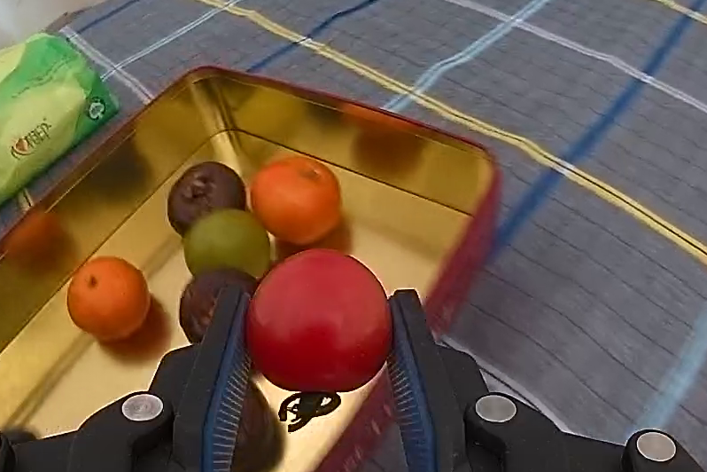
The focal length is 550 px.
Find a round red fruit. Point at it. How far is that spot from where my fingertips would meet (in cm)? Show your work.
Where the fingertips would meet: pixel (319, 311), depth ≈ 12.9 cm
Round red fruit: pixel (317, 332), depth ≈ 10.4 cm
Ahead = object depth − fingertip depth = 10.4 − 12.9 = -2.5 cm
Right of the fingertips ≈ -0.1 cm
Down from the fingertips ≈ -0.3 cm
Straight-line distance = √(ahead² + right² + down²) = √((-2.5)² + (-0.1)² + (-0.3)²) = 2.5 cm
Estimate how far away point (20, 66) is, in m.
0.323
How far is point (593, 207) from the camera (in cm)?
23.6
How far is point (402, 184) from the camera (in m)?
0.260
